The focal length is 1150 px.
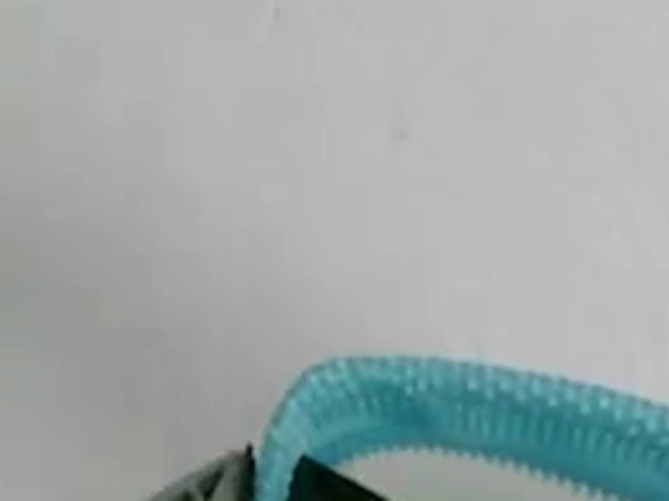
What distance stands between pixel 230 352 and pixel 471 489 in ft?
0.25

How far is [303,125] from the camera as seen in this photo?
11.79 inches

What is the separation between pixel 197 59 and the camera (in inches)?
11.96

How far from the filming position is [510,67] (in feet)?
0.98

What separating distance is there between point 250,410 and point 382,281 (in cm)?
4.7

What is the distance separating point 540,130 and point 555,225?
25mm

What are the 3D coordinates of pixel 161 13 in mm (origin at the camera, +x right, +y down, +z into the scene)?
(-46, -63, 306)

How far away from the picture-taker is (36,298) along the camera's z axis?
0.30 m

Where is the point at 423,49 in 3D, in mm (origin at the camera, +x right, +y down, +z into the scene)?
(23, -53, 300)

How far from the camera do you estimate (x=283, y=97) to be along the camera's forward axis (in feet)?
0.99

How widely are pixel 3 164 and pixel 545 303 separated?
0.15 m

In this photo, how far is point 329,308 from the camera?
0.29 meters

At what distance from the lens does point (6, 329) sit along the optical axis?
29.8cm

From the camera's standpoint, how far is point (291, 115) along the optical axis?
0.984ft

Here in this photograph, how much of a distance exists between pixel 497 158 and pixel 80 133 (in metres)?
0.11

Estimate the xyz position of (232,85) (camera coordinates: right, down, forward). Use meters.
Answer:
(-0.027, -0.044, 0.302)

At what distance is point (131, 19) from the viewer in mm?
307
